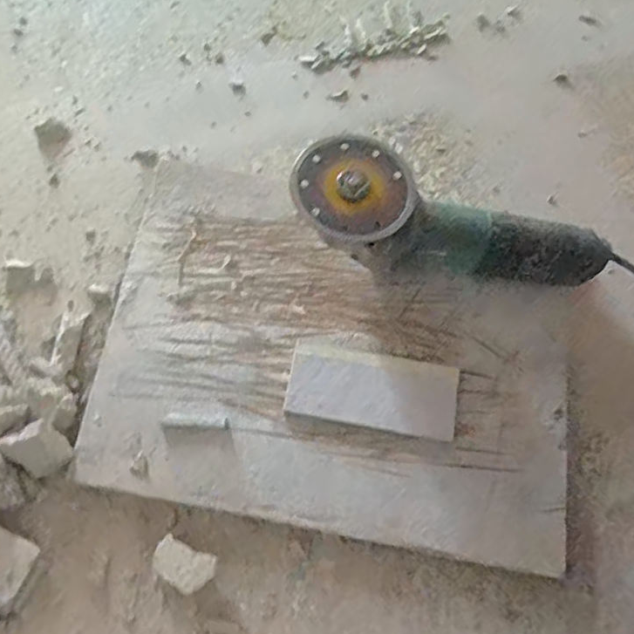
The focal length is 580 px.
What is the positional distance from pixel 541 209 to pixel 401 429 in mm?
308

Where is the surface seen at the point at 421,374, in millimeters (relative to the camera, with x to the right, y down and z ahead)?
(94, 52, 521)

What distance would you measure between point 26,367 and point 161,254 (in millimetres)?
166

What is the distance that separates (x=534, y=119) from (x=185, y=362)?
47.5 cm

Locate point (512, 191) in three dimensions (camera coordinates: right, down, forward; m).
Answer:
(0.214, -0.138, 0.640)

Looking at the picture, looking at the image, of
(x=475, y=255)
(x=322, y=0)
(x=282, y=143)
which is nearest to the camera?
(x=475, y=255)

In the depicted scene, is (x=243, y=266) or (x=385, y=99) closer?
(x=243, y=266)

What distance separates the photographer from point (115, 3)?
70.9 cm

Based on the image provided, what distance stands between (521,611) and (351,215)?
36.0 centimetres

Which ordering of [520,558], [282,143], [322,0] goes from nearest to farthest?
[520,558] < [282,143] < [322,0]

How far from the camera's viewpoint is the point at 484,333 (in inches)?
21.38

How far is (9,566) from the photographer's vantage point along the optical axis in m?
0.457

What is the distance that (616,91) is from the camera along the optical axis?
67.6 cm

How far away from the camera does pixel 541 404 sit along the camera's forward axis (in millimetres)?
532

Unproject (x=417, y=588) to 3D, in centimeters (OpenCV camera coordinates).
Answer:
(8.4, 22.6, 48.5)

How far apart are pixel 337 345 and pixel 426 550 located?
189 mm

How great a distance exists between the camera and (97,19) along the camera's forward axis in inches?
27.57

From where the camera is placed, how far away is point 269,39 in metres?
0.695

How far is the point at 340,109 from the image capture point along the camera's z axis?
0.661 metres

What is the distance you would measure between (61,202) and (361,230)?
337mm

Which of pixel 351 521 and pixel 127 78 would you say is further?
pixel 127 78

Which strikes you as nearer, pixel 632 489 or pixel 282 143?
pixel 632 489

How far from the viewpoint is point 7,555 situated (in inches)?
18.07
